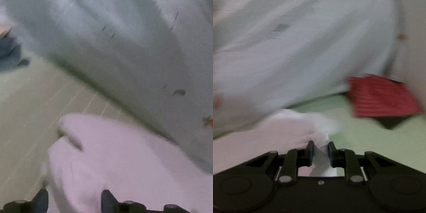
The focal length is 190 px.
Operator: Depth to the big pale blue cover at (152, 38), please. Answer in a sentence.
Robot: The depth of the big pale blue cover at (152, 38) is 35.2 centimetres.
Operator: camera to the surface at (167, 124) distance pls
Answer in a sentence.
Robot: The distance between the lens and the surface at (167, 124) is 44.0 centimetres.
Operator: which one closer to camera, the surface at (118, 9) or the surface at (198, 9)? Answer in a sentence.
Robot: Of the surface at (198, 9) and the surface at (118, 9), the one nearer the lens is the surface at (198, 9).
Operator: Okay, the surface at (157, 45) versus the surface at (159, 94): which one's closer to the camera? Answer in a sentence.
Robot: Between the surface at (157, 45) and the surface at (159, 94), the lens is nearest to the surface at (157, 45).
Operator: How far is the surface at (186, 83) from me, looking through this camera? Answer in a sentence.
Robot: The estimated depth of the surface at (186, 83) from the camera is 36.8 centimetres.
Operator: What distance is the surface at (157, 79) from the camera at? Answer in a sentence.
Robot: The camera sees the surface at (157, 79) at a depth of 39.1 centimetres.
Operator: distance from the big pale blue cover at (152, 38) to the surface at (198, 9)? Answer in a sentence.
Robot: The estimated distance from the surface at (198, 9) to the big pale blue cover at (152, 38) is 11.1 centimetres.
Operator: What distance is there between the surface at (157, 79) and the surface at (157, 45)? Answer in a sentence.
Robot: Taking depth into account, the surface at (157, 79) and the surface at (157, 45) are 7.1 centimetres apart.
